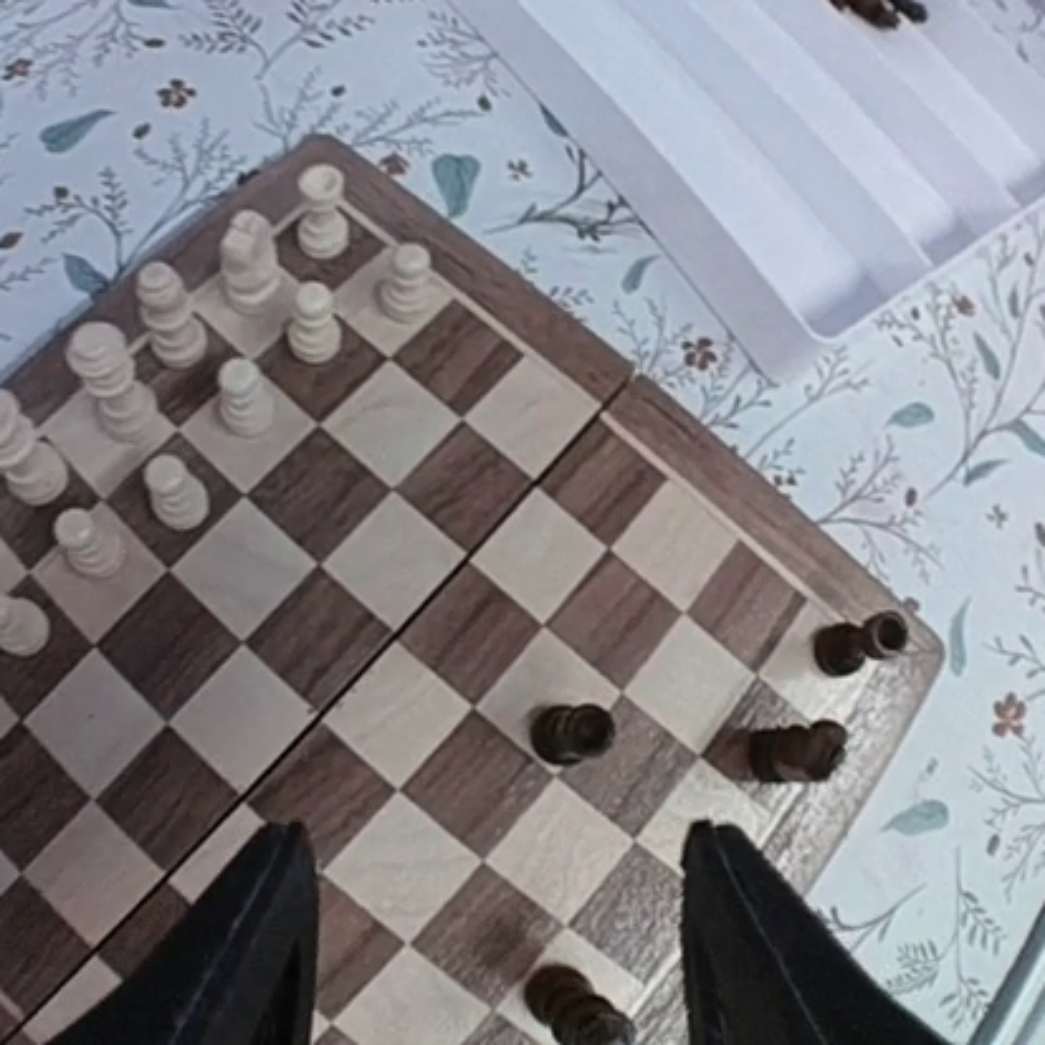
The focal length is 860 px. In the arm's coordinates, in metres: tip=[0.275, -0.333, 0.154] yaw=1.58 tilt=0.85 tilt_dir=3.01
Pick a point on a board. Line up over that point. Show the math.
Board: pixel (479, 527)
Going straight down, the gripper lands at: (422, 809)
Offset right in the image ≈ 0.015 m
Offset up in the image ≈ 0.080 m
Image right, in the arm's axes = (cos(yaw), sin(yaw)) = (cos(1.58), sin(1.58)) = (-0.009, 1.000)
Image up, in the arm's axes = (-sin(yaw), cos(yaw)) = (-1.000, -0.009)
Move = offset right · image right + offset up · image up = 0.015 · (-0.009, 1.000) + 0.080 · (-1.000, -0.009) = (-0.080, 0.014) m
Goal = tip + move = (0.275, -0.333) + (-0.080, 0.014) = (0.195, -0.319) m
Distance to move = √((-0.080)² + 0.014²) = 0.081 m
Lined up already (within 0.02 m)? 0.081 ≥ 0.02, so no
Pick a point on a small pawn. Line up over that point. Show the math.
Small pawn: pixel (315, 330)
Going straight down, the gripper lands at: (422, 809)
Offset right in the image ≈ -0.036 m
Offset up in the image ≈ 0.135 m
Image right, in the arm's axes = (cos(yaw), sin(yaw)) = (cos(1.58), sin(1.58)) = (-0.009, 1.000)
Image up, in the arm's axes = (-sin(yaw), cos(yaw)) = (-1.000, -0.009)
Move = offset right · image right + offset up · image up = -0.036 · (-0.009, 1.000) + 0.135 · (-1.000, -0.009) = (-0.135, -0.037) m
Goal = tip + move = (0.275, -0.333) + (-0.135, -0.037) = (0.140, -0.370) m
Distance to move = √((-0.135)² + (-0.037)²) = 0.140 m
Lined up already (within 0.02 m)? 0.140 ≥ 0.02, so no
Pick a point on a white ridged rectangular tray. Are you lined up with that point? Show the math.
White ridged rectangular tray: pixel (816, 158)
Going straight down, the gripper lands at: (422, 809)
Offset right in the image ≈ 0.156 m
Offset up in the image ≈ 0.245 m
Image right, in the arm's axes = (cos(yaw), sin(yaw)) = (cos(1.58), sin(1.58)) = (-0.009, 1.000)
Image up, in the arm's axes = (-sin(yaw), cos(yaw)) = (-1.000, -0.009)
Move = offset right · image right + offset up · image up = 0.156 · (-0.009, 1.000) + 0.245 · (-1.000, -0.009) = (-0.246, 0.154) m
Goal = tip + move = (0.275, -0.333) + (-0.246, 0.154) = (0.029, -0.179) m
Distance to move = √((-0.246)² + 0.154²) = 0.290 m
Lined up (within 0.02 m)? 0.290 ≥ 0.02, so no
